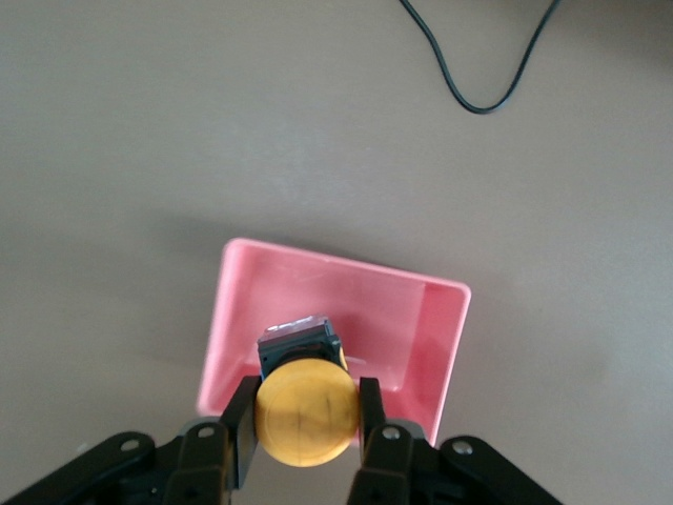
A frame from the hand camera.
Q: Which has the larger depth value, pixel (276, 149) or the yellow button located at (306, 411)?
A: pixel (276, 149)
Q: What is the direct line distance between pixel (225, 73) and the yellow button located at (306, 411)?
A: about 9.5 inches
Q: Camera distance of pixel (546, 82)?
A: about 11.5 inches
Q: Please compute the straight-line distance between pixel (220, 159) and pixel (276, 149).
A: about 1.6 inches
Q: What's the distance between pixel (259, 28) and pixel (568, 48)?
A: about 8.7 inches
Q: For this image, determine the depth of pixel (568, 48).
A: about 11.4 inches
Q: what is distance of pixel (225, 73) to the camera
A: about 11.2 inches
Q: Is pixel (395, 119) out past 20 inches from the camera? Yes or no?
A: no
